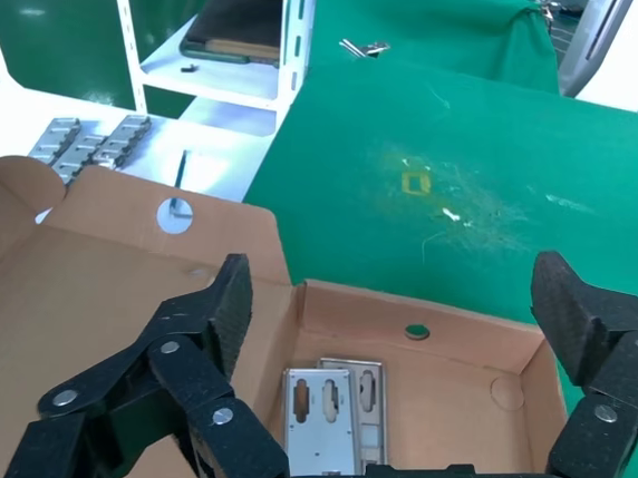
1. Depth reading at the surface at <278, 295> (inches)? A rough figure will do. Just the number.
13
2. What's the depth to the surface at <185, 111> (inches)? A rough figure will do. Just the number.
66
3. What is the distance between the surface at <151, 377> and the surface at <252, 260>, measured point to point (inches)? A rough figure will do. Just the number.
9
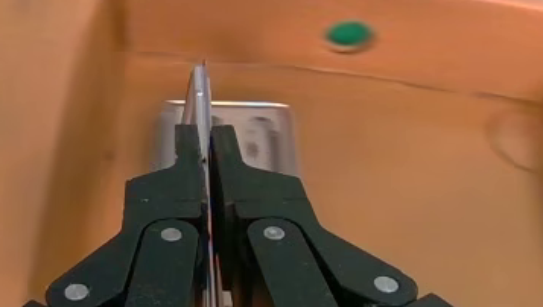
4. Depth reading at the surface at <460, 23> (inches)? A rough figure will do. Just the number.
10
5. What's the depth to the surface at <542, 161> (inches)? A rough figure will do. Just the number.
11
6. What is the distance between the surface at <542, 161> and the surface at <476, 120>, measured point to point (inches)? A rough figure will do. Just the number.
1
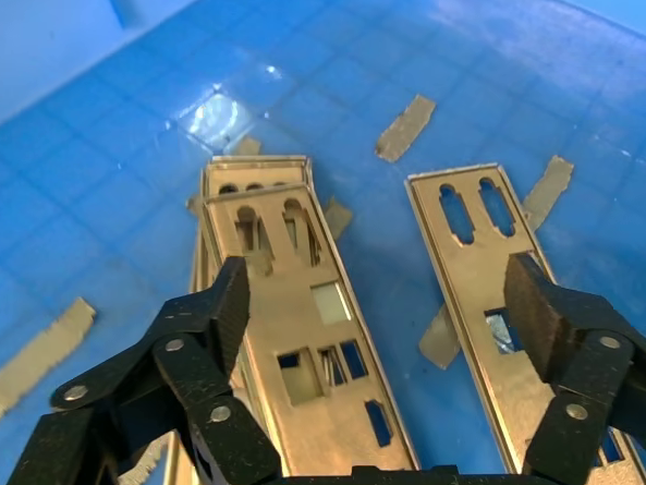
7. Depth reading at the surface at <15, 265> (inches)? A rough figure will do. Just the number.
7
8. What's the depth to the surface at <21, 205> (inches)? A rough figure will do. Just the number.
8
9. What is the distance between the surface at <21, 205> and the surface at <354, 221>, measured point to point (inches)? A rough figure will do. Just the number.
6
